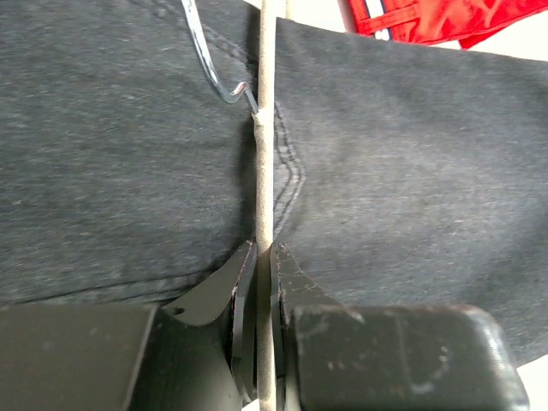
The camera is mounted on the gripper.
The spot at pixel (x=503, y=187) is at a depth of 20.3cm.
The camera is separated from the spot at pixel (x=413, y=12) by 31.1cm.
The distance of the spot at pixel (x=50, y=200) from the spot at pixel (x=276, y=277) is about 8.3cm.
By my estimate, the spot at pixel (x=276, y=277) is 9.8cm from the camera.
From where the picture was taken, the spot at pixel (x=501, y=353) is about 3.2cm away.
Between the spot at pixel (x=50, y=200) and the spot at pixel (x=377, y=233), the lens is nearest to the spot at pixel (x=50, y=200).
The camera is separated from the spot at pixel (x=355, y=123) by 18.6cm.
